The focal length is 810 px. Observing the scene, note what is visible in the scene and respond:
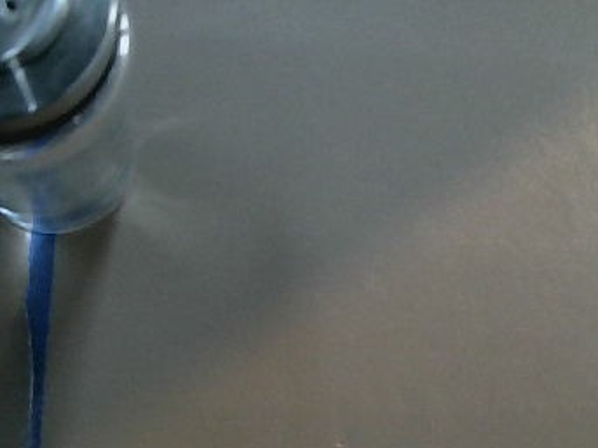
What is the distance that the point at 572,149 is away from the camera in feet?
1.20

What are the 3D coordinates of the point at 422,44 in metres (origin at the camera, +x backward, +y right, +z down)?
(-0.352, 0.054, -0.078)

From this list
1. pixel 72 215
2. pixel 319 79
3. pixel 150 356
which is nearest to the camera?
pixel 72 215

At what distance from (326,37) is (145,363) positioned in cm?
15.5

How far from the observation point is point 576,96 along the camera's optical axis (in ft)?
1.20

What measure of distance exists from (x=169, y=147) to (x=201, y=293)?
0.199ft

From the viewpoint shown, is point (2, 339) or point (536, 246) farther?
point (536, 246)

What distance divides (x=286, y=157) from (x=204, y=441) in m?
0.12

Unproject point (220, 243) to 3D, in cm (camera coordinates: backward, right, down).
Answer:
(-32.6, -3.2, 0.8)

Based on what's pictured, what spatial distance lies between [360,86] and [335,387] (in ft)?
0.42

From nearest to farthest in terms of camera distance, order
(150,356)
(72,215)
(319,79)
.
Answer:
1. (72,215)
2. (150,356)
3. (319,79)

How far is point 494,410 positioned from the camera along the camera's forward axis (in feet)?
1.14

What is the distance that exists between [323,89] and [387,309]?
3.79 inches

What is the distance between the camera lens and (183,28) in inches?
12.97

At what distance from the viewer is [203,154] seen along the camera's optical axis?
32.7 cm

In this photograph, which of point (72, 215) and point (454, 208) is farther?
point (454, 208)

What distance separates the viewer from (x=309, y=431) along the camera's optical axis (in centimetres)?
32.8

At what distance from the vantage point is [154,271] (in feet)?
1.05

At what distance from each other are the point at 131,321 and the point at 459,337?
13.7cm

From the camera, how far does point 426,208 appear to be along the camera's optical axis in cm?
34.7

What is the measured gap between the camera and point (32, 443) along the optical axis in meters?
0.30

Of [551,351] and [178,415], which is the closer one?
[178,415]

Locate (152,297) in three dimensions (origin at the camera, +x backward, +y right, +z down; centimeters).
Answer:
(-31.8, -5.8, 2.9)
